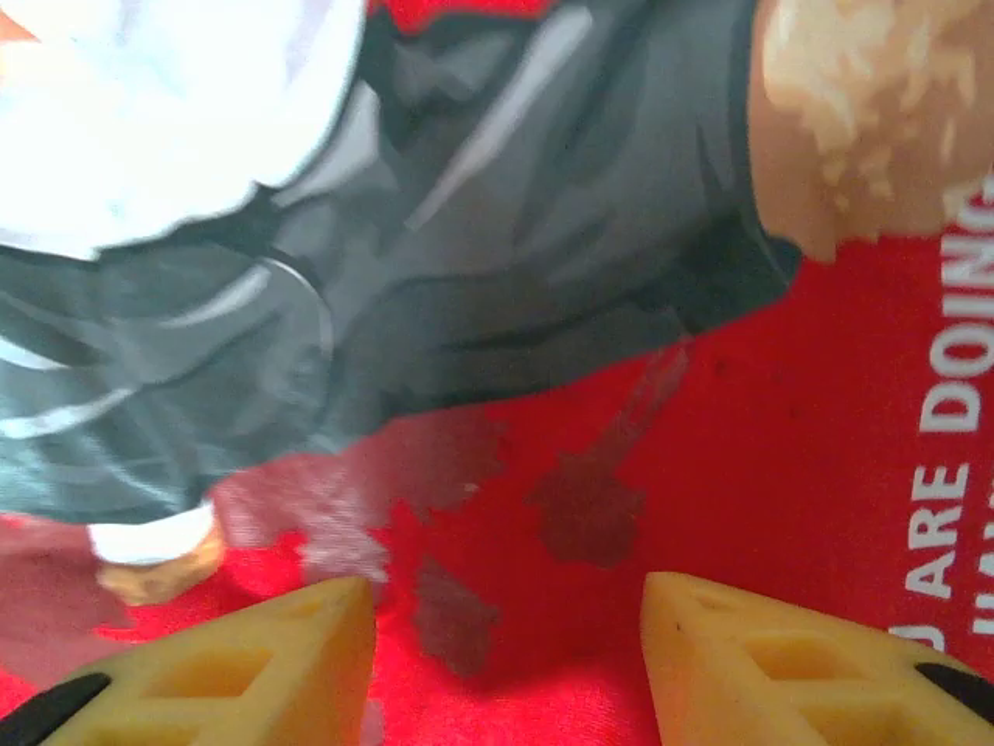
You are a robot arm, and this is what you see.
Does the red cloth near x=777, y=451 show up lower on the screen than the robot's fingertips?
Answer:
no
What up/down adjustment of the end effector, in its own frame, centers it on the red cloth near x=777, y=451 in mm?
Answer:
up 21 mm
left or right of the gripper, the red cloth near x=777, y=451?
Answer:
right
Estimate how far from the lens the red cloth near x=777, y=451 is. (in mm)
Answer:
93 mm
